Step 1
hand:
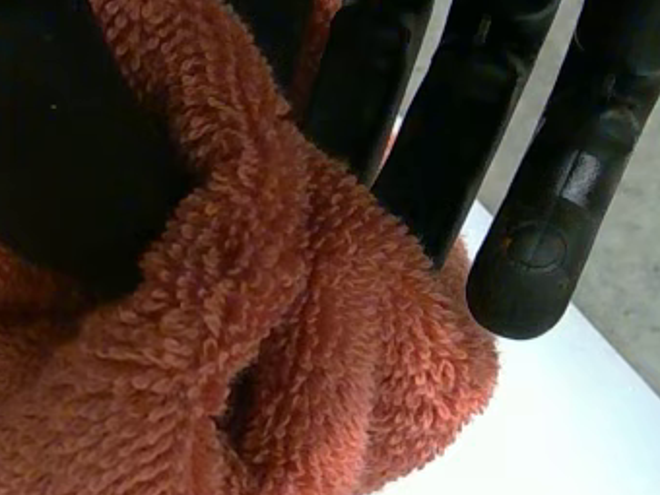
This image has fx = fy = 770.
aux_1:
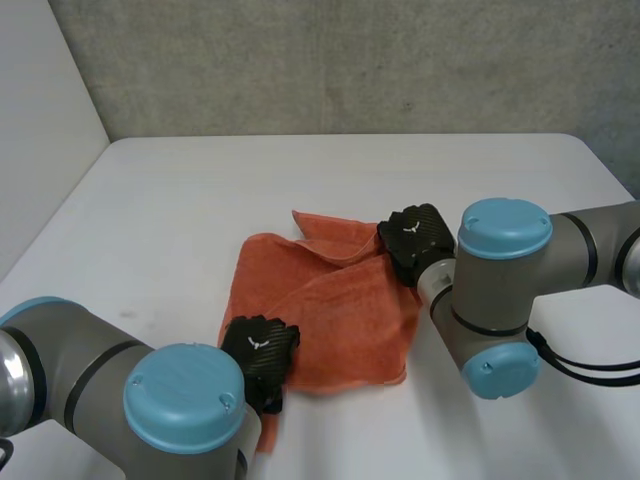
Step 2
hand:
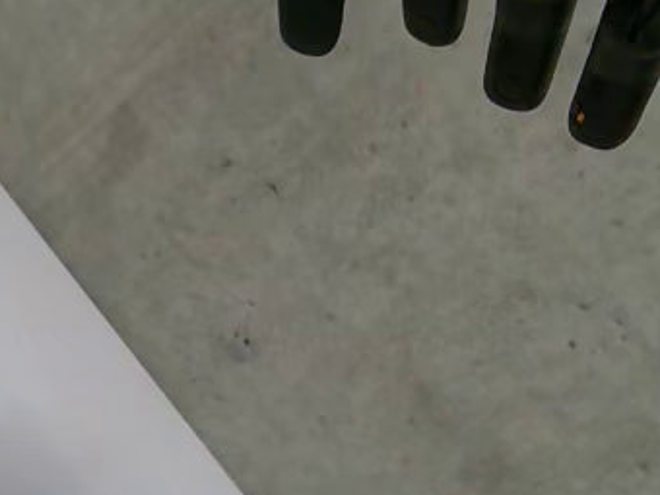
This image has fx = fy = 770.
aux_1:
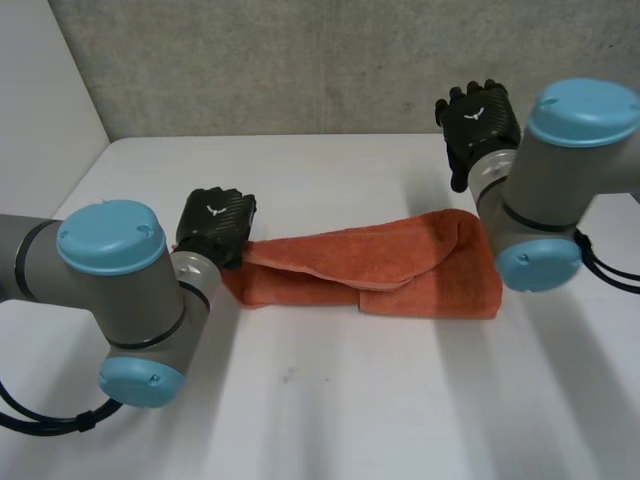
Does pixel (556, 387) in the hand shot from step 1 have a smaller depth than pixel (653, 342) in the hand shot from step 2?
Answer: yes
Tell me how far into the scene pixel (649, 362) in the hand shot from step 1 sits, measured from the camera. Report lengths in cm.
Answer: 58.7
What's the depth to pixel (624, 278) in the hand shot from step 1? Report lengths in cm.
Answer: 59.2
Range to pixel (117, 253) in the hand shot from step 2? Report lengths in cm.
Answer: 59.3
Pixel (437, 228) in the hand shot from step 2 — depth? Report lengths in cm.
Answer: 55.5
